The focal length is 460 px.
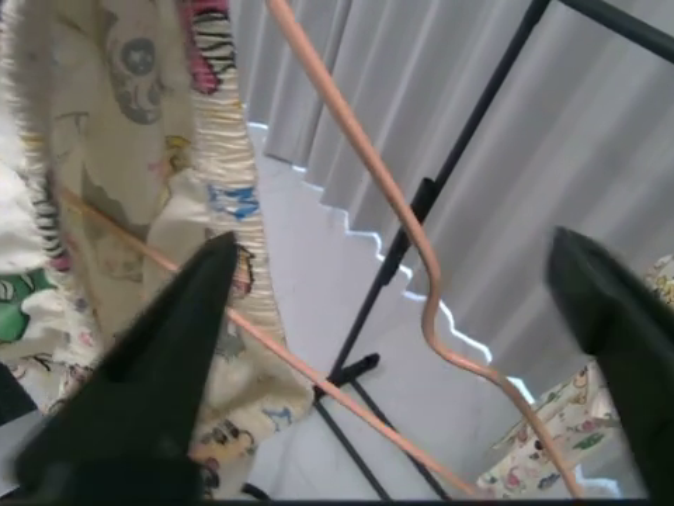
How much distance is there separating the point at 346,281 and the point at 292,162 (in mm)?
653

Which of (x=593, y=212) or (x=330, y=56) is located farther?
(x=330, y=56)

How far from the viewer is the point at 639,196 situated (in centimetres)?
107.5

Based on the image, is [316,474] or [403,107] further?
[403,107]

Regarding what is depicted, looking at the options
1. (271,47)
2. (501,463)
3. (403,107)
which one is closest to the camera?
(501,463)

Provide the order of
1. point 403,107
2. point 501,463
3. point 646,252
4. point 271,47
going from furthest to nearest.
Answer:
point 271,47
point 403,107
point 646,252
point 501,463

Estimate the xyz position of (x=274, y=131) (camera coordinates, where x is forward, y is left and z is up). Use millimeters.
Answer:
(1949, 266, 521)

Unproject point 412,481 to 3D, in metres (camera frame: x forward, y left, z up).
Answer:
(1.157, -0.193, -0.588)

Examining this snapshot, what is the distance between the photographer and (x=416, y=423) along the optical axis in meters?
1.281

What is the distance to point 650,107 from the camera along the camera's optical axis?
3.293ft

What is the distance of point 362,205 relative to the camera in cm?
174.6

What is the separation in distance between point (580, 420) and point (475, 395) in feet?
2.802

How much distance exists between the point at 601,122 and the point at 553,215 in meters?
0.274

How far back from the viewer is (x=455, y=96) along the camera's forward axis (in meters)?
1.354

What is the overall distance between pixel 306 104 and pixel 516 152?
873 mm

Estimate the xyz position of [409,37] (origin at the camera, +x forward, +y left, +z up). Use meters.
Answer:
(1.395, -0.225, 0.672)

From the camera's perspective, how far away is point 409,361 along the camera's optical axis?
1434mm

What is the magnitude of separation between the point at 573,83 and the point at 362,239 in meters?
0.921

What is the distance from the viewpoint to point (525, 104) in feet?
3.990

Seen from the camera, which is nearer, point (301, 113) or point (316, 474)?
point (316, 474)

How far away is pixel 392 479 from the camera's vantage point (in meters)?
1.144

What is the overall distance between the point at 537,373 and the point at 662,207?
63.7 centimetres

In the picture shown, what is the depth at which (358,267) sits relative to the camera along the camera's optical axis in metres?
1.678
